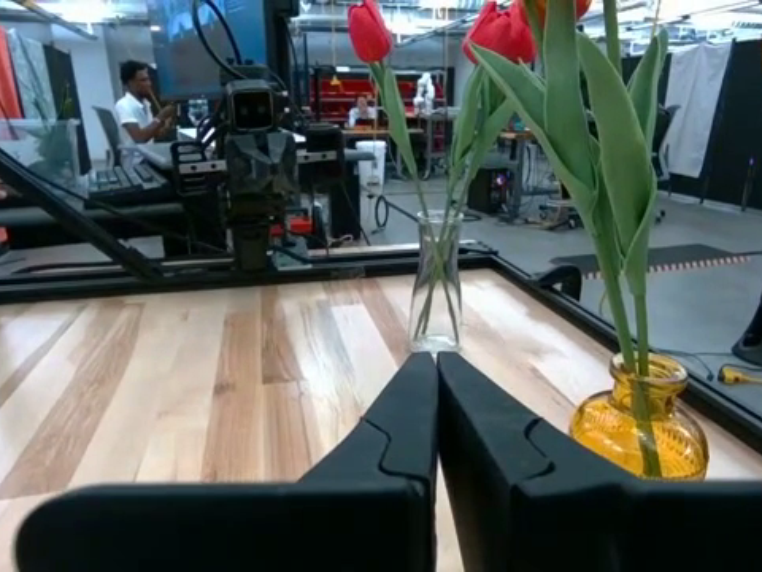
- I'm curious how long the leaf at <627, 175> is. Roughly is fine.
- 74 millimeters.
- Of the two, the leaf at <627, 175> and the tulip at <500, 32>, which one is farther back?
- The tulip.
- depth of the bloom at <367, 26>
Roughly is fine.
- 438 millimeters.
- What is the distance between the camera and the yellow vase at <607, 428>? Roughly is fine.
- 247 millimeters.
